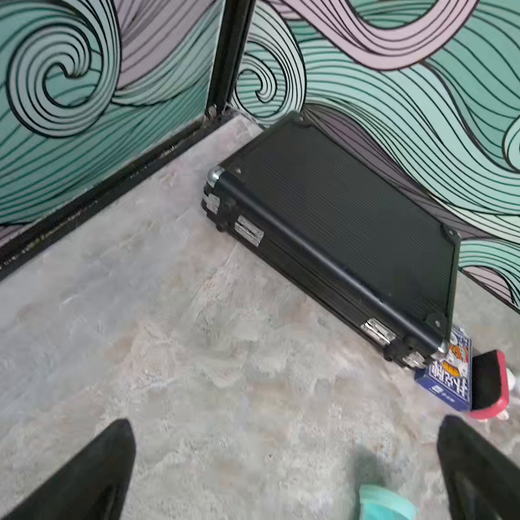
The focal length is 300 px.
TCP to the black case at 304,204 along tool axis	10 inches.
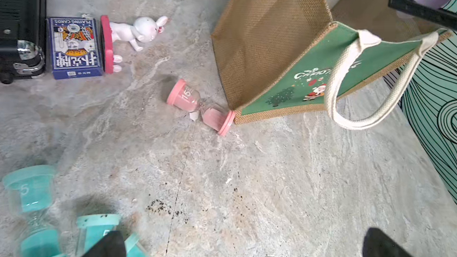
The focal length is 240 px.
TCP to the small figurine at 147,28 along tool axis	13 inches.
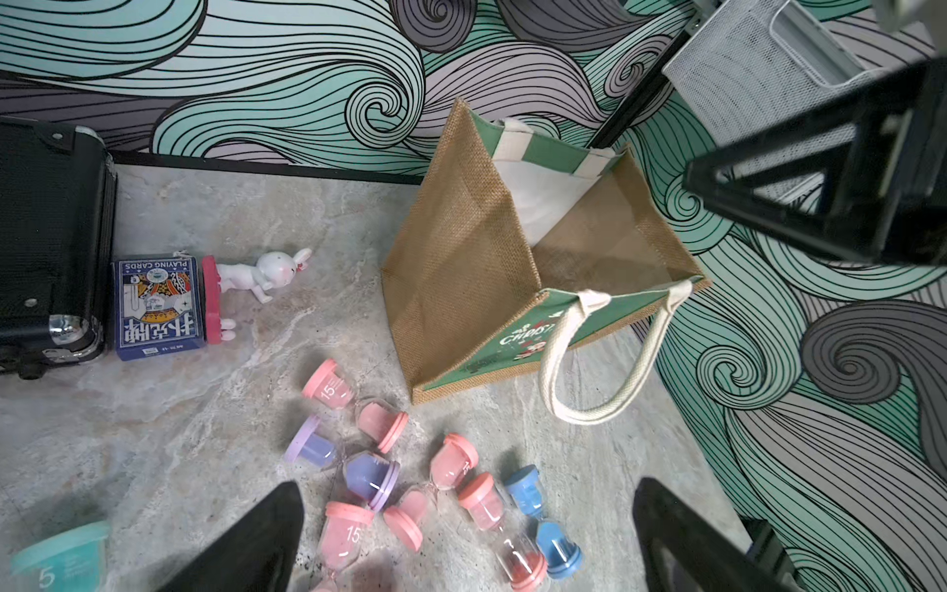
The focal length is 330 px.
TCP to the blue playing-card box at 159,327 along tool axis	8 inches.
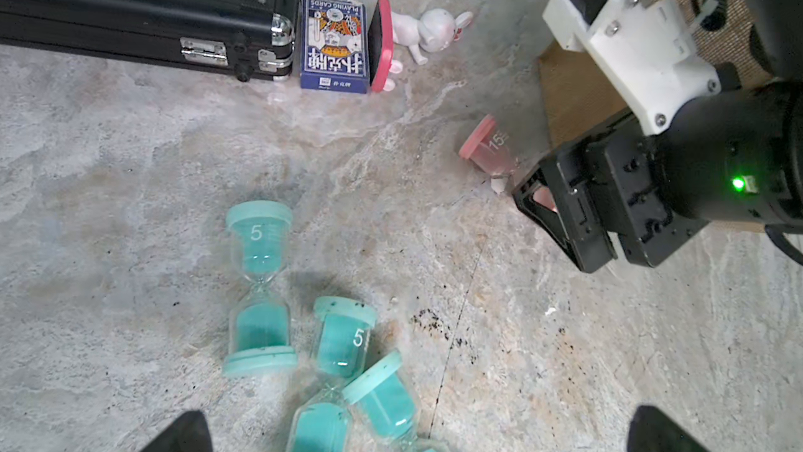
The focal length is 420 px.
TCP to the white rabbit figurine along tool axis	14 inches.
